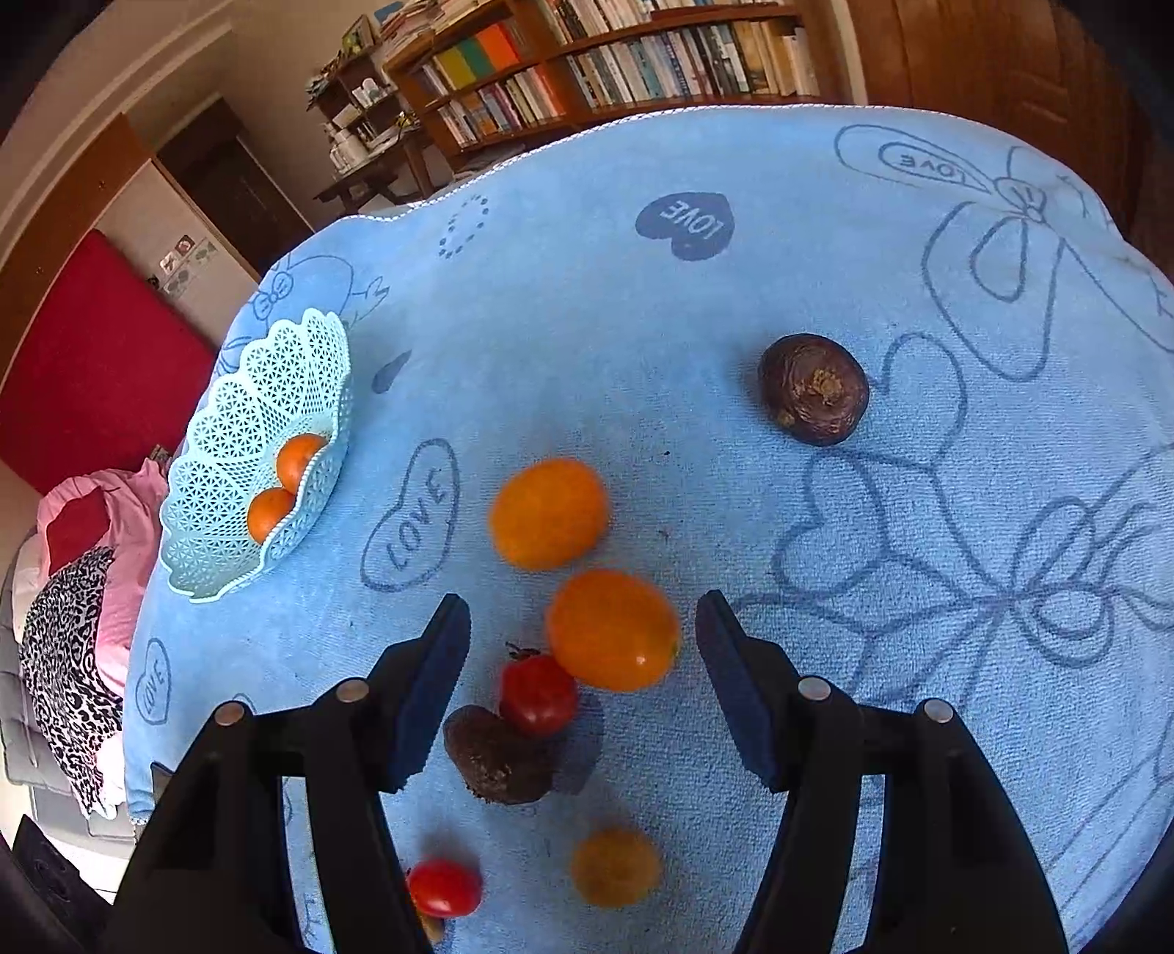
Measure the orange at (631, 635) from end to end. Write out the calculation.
Real size ≈ 4.2 cm
Edges: (545, 612), (679, 648)
Apparent size = √((679 - 545)² + (648 - 612)²) = 139 px
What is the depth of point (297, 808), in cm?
15.5
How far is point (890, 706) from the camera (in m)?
0.102
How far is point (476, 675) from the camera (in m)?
0.162
